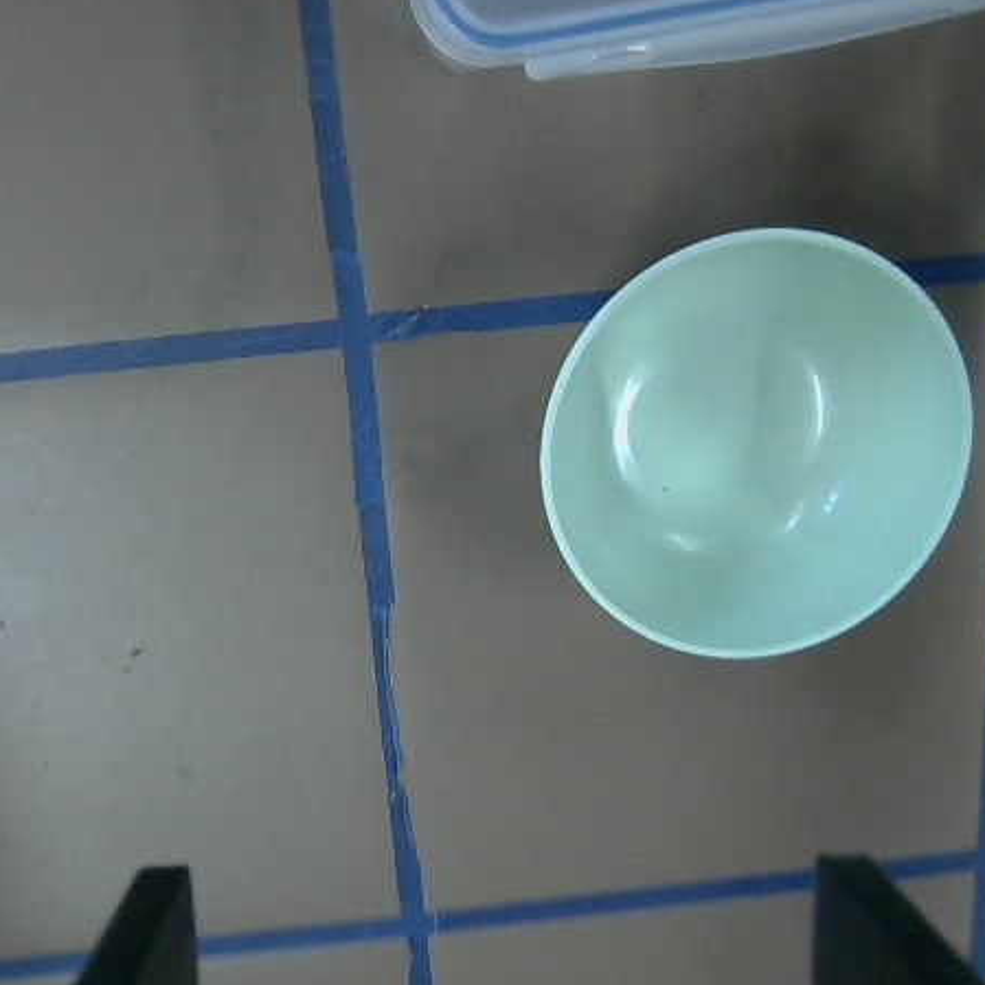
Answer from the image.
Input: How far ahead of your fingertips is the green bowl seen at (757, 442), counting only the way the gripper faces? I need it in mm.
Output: 216
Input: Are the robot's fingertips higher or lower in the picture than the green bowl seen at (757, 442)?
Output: lower
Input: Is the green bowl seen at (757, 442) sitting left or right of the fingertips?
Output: right
